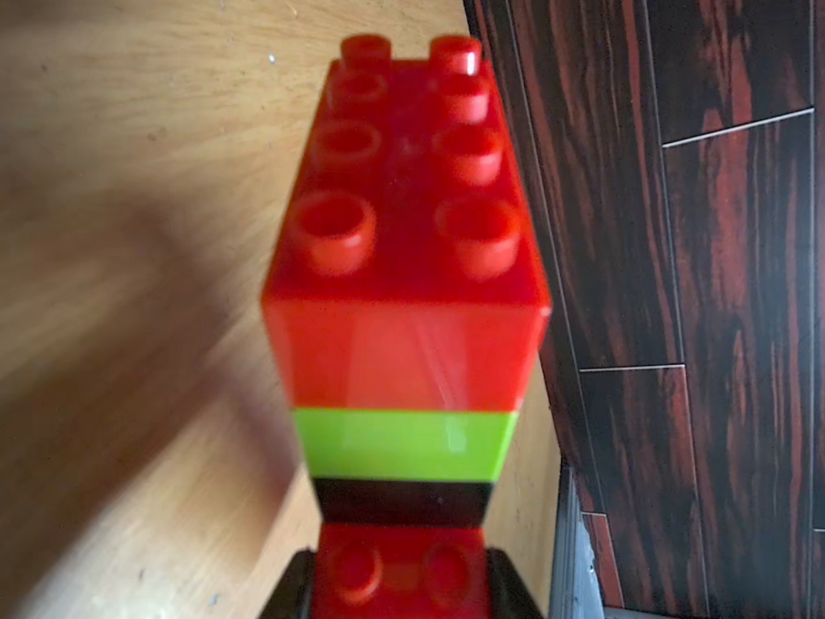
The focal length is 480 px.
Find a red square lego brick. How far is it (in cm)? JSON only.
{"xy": [404, 299], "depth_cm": 5.5}
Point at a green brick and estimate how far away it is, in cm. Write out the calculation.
Location: (356, 444)
Endpoints: (302, 443), (508, 447)
Apparent span = √((508 − 302)² + (447 − 443)²) = 206 px
True span ≈ 3.2 cm
Depth = focal length × true span ÷ apparent span = 480 × 3.2 ÷ 206 = 7.5 cm
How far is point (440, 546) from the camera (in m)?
0.090
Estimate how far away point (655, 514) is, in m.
0.621
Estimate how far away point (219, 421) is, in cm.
12.7
